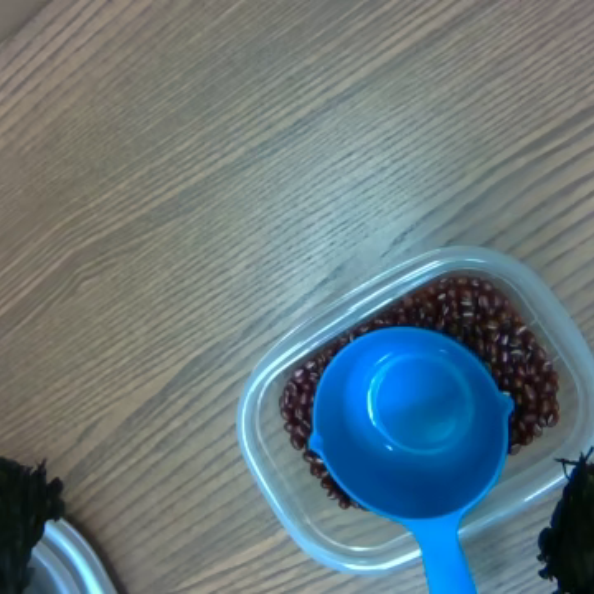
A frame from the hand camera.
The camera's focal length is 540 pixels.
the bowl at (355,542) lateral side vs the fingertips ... Right
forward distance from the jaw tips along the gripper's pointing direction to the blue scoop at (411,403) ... 0.153 metres
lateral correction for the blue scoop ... Right
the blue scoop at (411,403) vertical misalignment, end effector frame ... Down by 0.092 metres
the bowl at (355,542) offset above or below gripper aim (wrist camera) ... Down by 0.146 metres
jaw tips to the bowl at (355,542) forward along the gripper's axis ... 0.114 metres
